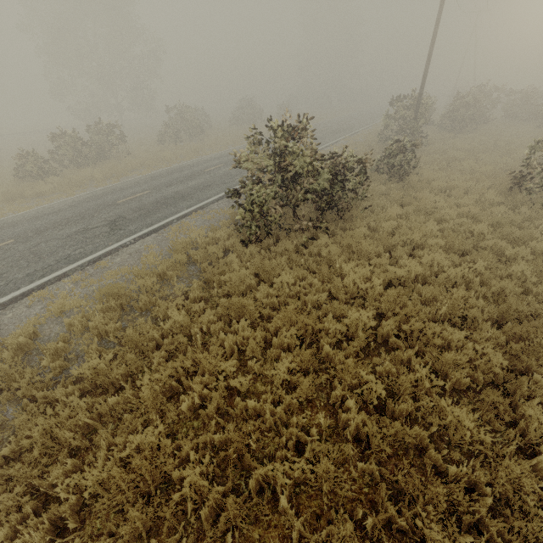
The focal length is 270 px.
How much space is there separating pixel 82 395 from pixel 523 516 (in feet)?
22.0

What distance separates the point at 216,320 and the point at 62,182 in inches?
621

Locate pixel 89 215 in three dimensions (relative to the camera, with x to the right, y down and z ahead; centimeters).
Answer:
(-754, -230, 1124)

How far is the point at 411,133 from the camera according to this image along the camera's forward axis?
18266 millimetres

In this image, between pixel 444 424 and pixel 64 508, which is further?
pixel 444 424

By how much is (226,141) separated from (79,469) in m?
26.1

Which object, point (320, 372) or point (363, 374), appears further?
point (320, 372)

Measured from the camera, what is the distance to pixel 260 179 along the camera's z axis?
30.6 ft

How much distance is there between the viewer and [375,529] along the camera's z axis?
120 inches

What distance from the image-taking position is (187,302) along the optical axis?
636cm

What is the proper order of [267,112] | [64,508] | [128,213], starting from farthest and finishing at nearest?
[267,112] → [128,213] → [64,508]

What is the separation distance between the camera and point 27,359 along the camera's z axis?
5.48 metres

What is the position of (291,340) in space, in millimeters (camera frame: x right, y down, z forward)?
(386, 1339, 5258)

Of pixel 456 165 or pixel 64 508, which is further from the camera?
pixel 456 165

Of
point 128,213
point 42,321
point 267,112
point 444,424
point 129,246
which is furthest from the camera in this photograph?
point 267,112

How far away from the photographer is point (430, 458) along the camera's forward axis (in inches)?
149

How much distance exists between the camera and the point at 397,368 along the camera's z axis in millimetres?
4855

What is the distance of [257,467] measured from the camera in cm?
349

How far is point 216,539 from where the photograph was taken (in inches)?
128

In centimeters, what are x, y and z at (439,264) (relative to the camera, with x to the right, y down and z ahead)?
(436, -19, 702)

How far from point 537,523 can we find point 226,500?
3426 millimetres
